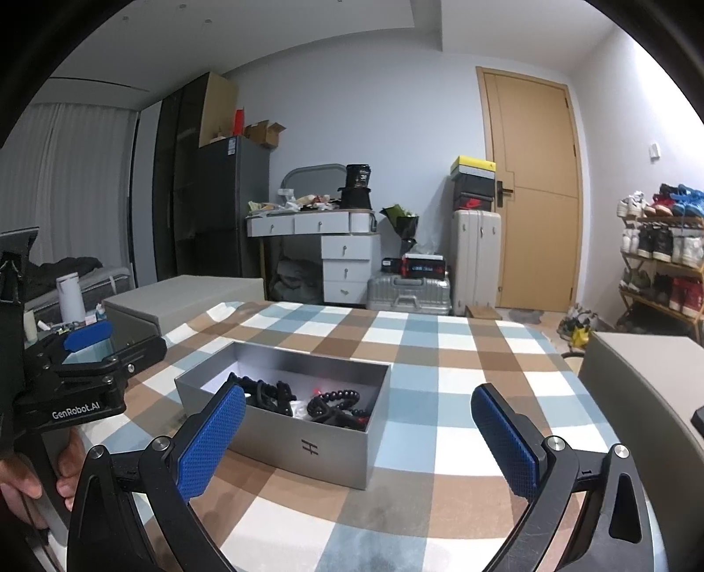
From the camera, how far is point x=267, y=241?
About 209 centimeters from the camera.
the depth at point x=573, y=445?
18 centimeters.
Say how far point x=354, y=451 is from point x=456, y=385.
I'd say 20 centimeters.
